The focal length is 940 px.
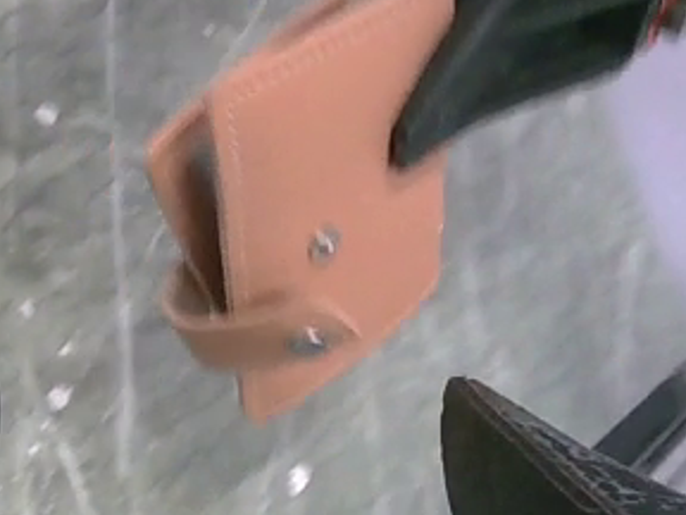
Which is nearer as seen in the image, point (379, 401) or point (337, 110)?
point (337, 110)

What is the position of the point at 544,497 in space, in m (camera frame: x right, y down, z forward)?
(0.023, 0.027, 0.109)

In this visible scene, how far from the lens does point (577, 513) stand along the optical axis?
102mm

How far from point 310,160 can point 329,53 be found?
0.077ft

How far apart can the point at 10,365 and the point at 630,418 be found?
1.372 feet

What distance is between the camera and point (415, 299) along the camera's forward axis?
26.5cm

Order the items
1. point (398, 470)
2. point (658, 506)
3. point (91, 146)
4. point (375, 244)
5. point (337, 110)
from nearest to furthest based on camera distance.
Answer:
point (658, 506) < point (337, 110) < point (375, 244) < point (91, 146) < point (398, 470)

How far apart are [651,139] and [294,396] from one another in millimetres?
545

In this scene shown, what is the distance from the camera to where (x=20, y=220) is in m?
0.28

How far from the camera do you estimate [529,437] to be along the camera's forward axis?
119mm

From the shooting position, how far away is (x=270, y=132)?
0.18 meters

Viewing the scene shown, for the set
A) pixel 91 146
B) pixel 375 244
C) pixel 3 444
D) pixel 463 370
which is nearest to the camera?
pixel 375 244

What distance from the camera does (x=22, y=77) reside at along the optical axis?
11.79 inches

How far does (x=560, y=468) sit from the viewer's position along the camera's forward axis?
11.0 cm

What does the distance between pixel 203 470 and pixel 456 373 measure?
0.17 meters

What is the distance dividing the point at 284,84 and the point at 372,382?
23.7 centimetres

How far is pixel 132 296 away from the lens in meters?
0.31

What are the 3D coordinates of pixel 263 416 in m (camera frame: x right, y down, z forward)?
(-0.021, 0.041, 0.241)

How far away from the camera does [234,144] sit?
0.18m

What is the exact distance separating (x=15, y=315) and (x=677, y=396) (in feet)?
1.65

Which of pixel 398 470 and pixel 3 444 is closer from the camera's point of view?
pixel 3 444

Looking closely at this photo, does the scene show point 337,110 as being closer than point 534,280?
Yes

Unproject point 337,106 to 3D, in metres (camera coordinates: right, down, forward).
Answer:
(-0.002, -0.031, 0.194)
